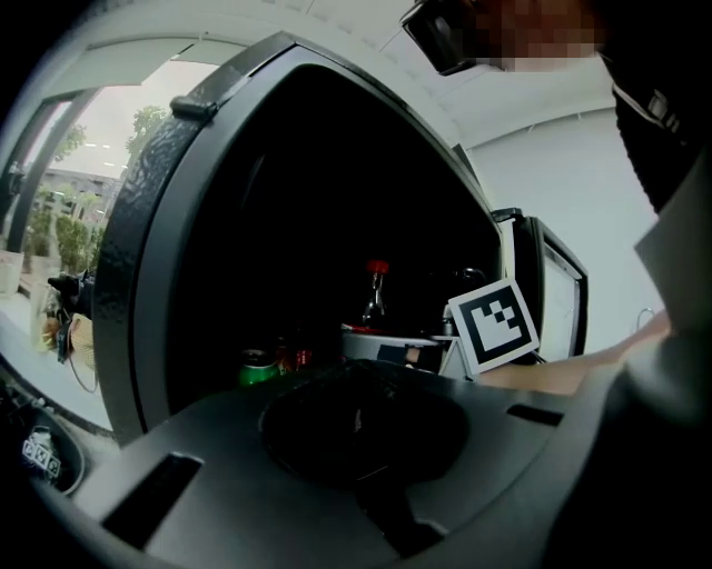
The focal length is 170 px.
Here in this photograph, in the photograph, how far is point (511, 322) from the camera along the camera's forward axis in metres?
0.115

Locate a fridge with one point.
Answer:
(155,245)

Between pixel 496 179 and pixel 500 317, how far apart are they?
1870 mm

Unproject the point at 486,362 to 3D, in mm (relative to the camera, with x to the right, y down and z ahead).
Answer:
(110, 69, 112)

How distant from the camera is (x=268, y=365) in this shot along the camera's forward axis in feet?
0.546

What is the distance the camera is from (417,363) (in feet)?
0.469

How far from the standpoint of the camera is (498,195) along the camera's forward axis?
45.29 inches

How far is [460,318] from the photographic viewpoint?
0.135m

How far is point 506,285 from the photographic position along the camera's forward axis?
0.128m

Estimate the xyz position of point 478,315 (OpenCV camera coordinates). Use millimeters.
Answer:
(110, 31, 130)

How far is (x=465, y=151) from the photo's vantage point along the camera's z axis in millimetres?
669

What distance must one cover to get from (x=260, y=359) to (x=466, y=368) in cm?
21.7

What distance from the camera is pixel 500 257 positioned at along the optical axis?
213 mm

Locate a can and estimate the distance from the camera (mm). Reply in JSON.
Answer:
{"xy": [257, 363], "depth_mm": 163}
